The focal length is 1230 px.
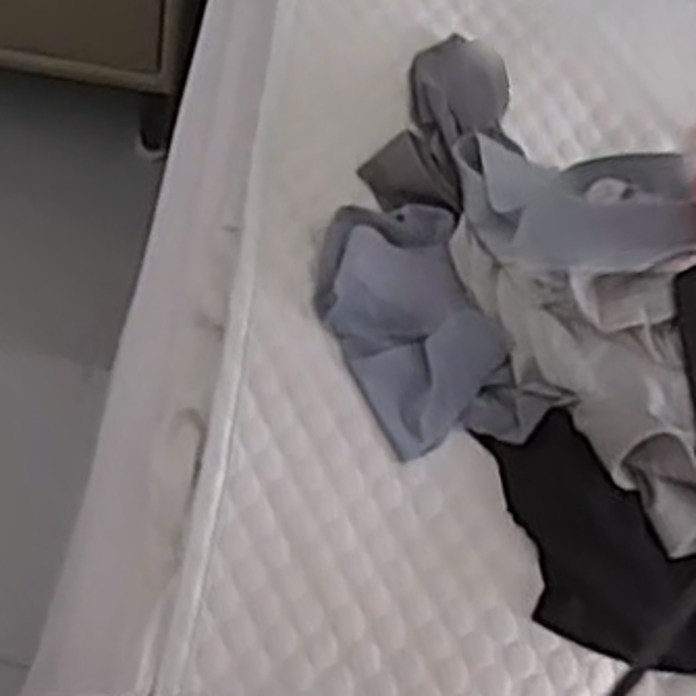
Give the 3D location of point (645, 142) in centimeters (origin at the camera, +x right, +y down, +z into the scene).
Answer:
(16.1, -11.4, 69.8)

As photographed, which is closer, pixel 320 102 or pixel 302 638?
pixel 302 638

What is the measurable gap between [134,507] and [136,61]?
2.040 ft

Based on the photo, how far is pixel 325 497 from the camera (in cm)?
57.7

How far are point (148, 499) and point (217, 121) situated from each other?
0.22 meters

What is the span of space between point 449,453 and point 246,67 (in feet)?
0.81

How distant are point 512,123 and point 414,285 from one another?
0.435 feet

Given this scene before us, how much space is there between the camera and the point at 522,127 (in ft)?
2.25

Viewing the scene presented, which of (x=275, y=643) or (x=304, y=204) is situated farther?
(x=304, y=204)

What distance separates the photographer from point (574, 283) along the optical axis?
0.58 meters

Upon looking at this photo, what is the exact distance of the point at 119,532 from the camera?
0.58 metres

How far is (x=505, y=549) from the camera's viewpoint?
579 mm

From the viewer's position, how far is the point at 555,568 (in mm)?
574

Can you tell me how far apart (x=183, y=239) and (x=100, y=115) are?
0.61 metres

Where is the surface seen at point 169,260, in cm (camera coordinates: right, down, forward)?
(-9.3, -4.6, 63.5)

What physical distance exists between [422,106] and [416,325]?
0.433ft

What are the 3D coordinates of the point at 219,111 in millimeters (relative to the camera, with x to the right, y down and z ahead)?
(-72, -132, 676)

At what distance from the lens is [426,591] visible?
0.56m

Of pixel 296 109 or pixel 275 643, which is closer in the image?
pixel 275 643

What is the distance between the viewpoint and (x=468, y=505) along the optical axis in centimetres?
58.6

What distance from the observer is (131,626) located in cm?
55.2
